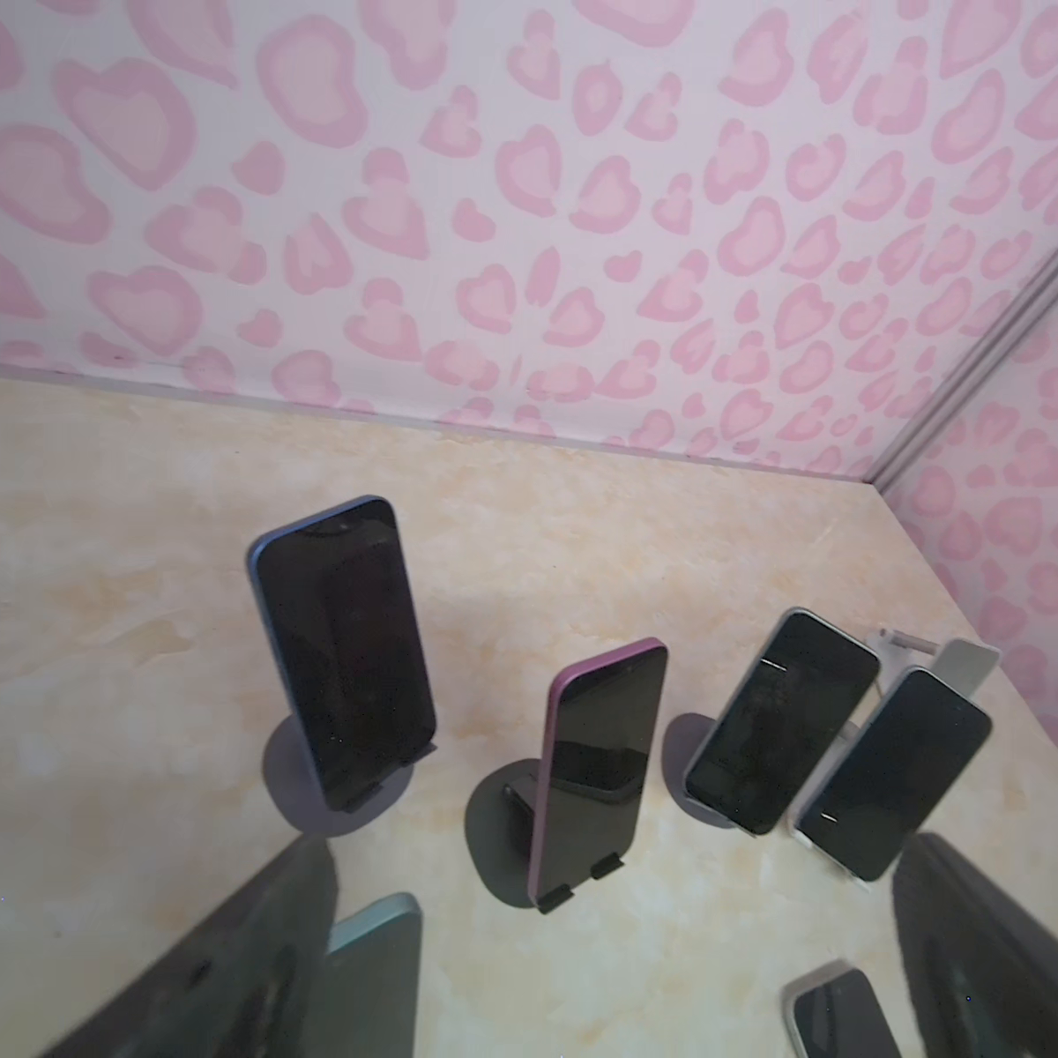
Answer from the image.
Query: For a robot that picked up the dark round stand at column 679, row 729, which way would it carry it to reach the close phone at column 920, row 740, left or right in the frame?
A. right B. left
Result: A
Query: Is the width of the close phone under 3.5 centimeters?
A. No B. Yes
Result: A
